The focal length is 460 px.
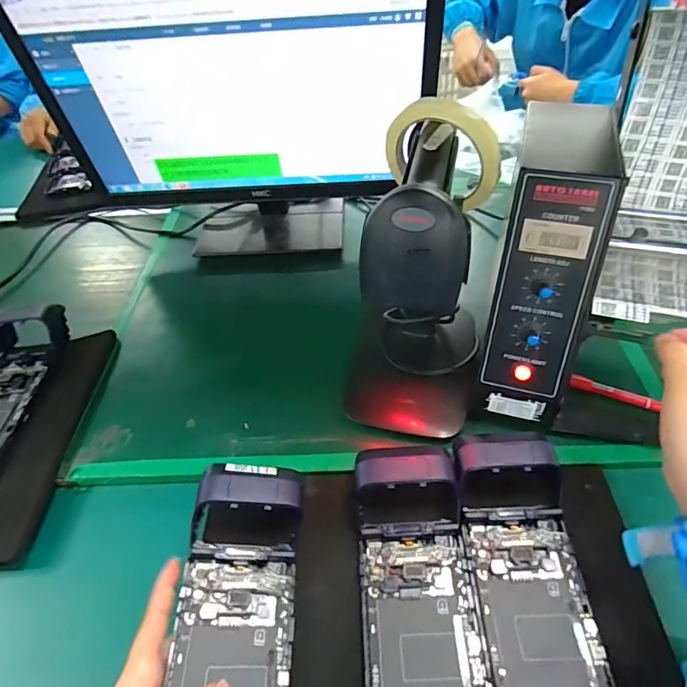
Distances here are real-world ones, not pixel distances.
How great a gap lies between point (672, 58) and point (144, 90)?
0.520 meters

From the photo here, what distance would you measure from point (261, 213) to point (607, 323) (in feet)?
1.607

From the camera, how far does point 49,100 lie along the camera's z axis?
1.638 feet

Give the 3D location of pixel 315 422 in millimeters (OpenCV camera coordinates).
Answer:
(-26, 75, 447)

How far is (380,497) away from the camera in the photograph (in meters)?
0.417

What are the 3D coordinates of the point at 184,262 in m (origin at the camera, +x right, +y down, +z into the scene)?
(-0.222, -0.114, 0.638)

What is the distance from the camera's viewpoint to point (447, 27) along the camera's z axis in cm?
109.6

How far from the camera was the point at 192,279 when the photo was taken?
0.633m

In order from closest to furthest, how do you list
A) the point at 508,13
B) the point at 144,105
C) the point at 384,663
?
the point at 384,663
the point at 144,105
the point at 508,13

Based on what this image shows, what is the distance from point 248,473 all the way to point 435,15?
1.490 ft

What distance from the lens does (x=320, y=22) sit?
17.44 inches

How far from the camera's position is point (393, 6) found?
1.379 feet

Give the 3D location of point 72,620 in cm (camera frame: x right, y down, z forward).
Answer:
(-40.6, 41.3, 72.4)

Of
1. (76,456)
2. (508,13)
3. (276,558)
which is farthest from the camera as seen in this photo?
(508,13)

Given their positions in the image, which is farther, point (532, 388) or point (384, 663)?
point (532, 388)

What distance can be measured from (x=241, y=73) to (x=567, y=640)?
67.0 cm

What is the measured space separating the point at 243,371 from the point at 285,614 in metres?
0.249

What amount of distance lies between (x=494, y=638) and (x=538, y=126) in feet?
1.280

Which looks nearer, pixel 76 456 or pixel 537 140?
pixel 537 140

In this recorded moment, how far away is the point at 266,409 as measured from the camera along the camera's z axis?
0.470 metres

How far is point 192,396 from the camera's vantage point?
499 millimetres

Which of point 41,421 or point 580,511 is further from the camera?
point 41,421

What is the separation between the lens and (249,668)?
32.1 cm
